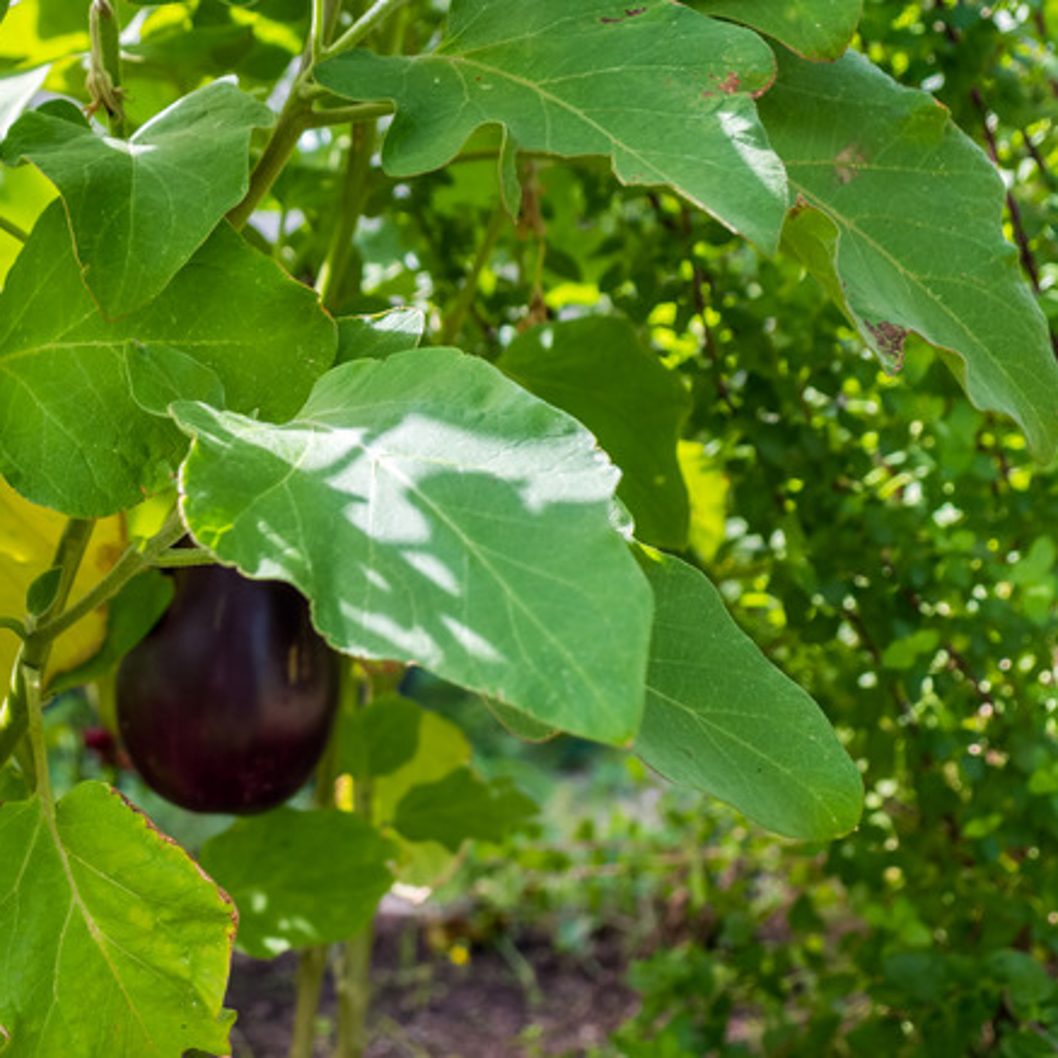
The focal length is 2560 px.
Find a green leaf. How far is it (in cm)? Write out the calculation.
Position in the image: (440, 532)
Opposite edges: (175, 407), (648, 643)
Span in the image = √((648 − 175)² + (643 − 407)²) = 529 px
True span ≈ 13.6 cm
Depth = focal length × true span / span in the image = 2560 × 13.6 / 529 = 65.8 cm
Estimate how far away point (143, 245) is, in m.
0.774
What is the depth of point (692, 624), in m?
0.796
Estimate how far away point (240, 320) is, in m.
0.801
